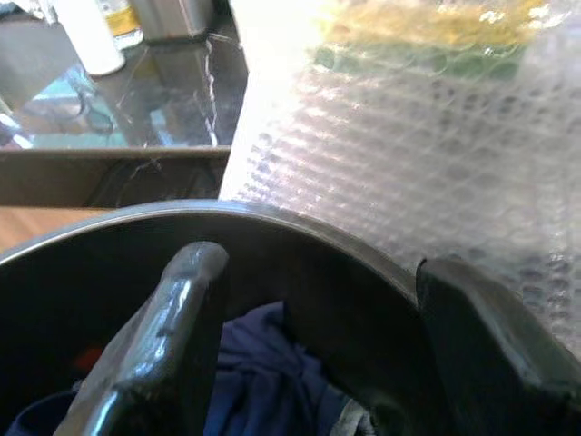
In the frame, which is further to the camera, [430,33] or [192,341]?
[430,33]

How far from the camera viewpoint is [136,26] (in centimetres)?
57.7

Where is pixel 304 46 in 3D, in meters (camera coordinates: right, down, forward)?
(0.004, -0.062, 0.135)

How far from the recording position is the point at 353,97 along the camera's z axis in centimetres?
13.3

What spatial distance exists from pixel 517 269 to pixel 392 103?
91 mm

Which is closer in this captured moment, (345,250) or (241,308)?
(345,250)

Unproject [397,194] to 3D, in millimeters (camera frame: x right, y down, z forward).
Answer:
(43, -10, 155)

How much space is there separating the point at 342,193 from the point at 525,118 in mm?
73

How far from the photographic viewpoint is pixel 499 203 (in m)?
0.146

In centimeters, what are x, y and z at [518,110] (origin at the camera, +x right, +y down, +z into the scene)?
(7.6, -3.6, 12.5)

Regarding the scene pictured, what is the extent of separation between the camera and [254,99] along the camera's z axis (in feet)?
0.593

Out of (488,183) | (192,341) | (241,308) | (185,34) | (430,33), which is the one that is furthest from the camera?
(185,34)

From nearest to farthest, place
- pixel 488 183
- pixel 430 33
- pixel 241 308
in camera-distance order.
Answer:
pixel 430 33 < pixel 488 183 < pixel 241 308

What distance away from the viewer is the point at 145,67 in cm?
53.5

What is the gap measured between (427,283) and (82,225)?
0.556 feet

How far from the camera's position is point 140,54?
1.865 ft

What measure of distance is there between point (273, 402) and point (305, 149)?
148 mm

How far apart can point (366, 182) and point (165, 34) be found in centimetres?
55.1

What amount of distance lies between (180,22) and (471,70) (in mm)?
557

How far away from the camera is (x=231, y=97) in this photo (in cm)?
44.0

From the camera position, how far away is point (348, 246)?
168 mm

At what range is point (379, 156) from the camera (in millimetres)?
146
